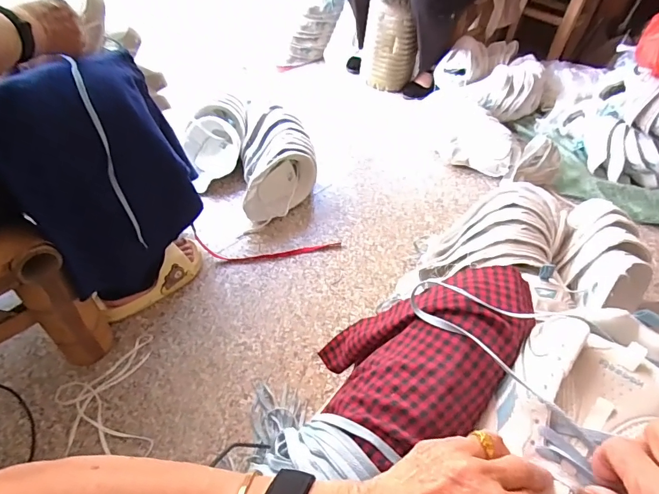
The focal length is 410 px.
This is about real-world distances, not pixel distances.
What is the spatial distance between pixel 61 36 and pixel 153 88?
0.221 m

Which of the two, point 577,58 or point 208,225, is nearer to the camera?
point 208,225

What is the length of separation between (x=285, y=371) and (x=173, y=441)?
226 mm

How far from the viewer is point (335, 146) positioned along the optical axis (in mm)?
1265

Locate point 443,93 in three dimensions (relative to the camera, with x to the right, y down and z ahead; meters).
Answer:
(0.391, -0.527, 1.412)

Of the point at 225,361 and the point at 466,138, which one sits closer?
the point at 225,361

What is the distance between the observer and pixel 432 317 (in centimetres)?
38.9

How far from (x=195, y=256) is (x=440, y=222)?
0.636 meters

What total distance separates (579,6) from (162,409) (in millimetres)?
1773

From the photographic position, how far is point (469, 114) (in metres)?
1.286

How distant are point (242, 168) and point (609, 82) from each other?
3.726 ft

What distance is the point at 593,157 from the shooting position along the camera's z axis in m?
1.276

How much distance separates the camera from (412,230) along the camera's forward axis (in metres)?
1.096

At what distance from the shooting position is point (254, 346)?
2.742ft

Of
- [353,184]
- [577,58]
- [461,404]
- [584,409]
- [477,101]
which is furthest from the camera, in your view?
[577,58]

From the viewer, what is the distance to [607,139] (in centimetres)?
123.4

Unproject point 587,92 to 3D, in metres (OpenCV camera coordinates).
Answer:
(0.837, -0.501, 1.333)

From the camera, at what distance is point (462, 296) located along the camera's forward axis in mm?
388

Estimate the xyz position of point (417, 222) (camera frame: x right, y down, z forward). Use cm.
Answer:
(23.7, -6.6, 111.3)

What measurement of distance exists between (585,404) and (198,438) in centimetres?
62.0

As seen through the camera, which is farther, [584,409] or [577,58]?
[577,58]

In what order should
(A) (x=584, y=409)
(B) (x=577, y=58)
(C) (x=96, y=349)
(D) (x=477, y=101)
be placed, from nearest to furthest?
(A) (x=584, y=409) < (C) (x=96, y=349) < (D) (x=477, y=101) < (B) (x=577, y=58)

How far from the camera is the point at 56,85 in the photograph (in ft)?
1.973
